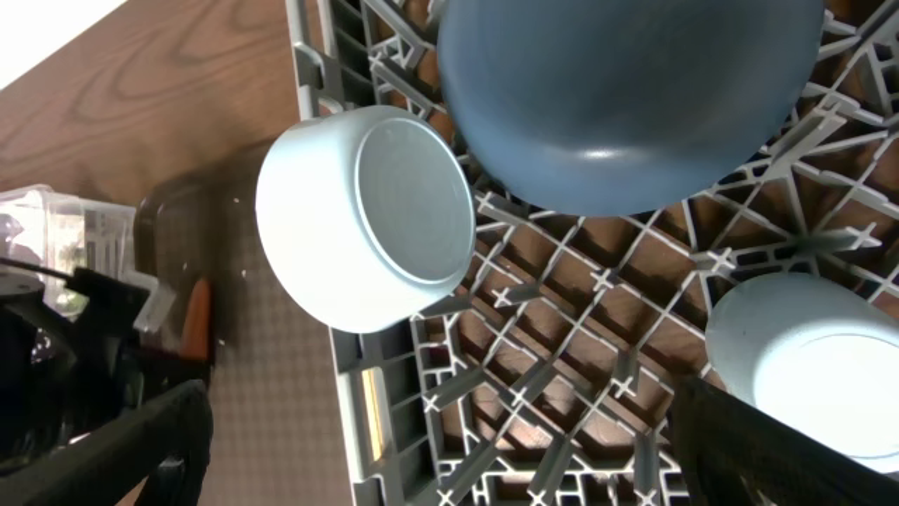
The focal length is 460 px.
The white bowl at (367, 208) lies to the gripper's left.
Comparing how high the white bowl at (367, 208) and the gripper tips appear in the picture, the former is higher.
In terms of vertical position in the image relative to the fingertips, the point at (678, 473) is further down.
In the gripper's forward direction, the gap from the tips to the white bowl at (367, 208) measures 10 cm.
